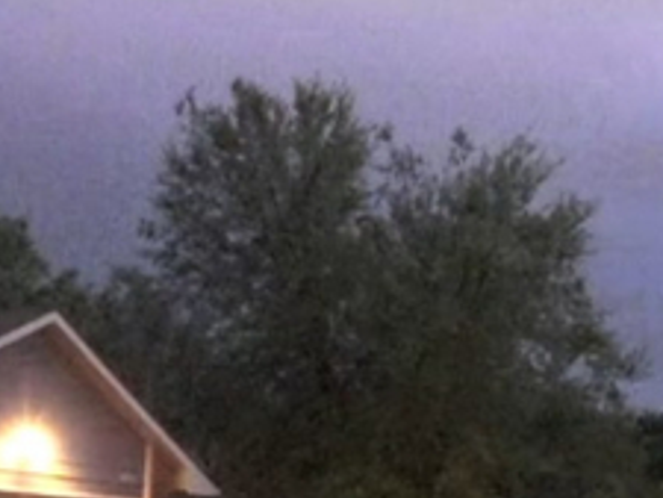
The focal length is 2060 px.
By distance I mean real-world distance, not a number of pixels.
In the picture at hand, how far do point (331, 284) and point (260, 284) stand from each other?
143cm

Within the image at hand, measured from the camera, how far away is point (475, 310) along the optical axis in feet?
110

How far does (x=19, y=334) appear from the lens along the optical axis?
26.8 m

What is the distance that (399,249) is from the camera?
33.9 m

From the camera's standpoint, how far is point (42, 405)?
2765 centimetres

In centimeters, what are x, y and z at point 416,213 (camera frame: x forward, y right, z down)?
(3453, 143, -59)

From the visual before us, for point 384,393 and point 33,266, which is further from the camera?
point 33,266

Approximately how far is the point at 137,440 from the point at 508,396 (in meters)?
6.98

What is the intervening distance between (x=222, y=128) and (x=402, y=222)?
11.3 ft

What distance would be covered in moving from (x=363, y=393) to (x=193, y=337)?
3.15m

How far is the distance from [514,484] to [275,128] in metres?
7.16

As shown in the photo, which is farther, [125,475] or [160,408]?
[160,408]

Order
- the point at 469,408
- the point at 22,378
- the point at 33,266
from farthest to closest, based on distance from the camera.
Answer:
the point at 33,266
the point at 469,408
the point at 22,378

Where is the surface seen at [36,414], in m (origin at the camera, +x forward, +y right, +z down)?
(27.52, -3.82, 2.14)

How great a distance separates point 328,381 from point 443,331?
92.7 inches

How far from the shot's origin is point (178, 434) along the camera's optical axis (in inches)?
1379

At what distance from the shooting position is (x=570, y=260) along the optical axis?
34700 mm

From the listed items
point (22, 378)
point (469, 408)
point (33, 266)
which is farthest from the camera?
point (33, 266)

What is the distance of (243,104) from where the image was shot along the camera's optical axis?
34.9m

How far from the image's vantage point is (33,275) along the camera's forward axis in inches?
2242

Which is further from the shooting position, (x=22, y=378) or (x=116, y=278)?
(x=116, y=278)

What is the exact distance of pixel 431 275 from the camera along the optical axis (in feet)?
110

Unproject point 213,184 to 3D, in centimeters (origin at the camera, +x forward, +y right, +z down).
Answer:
(3498, -197, -110)
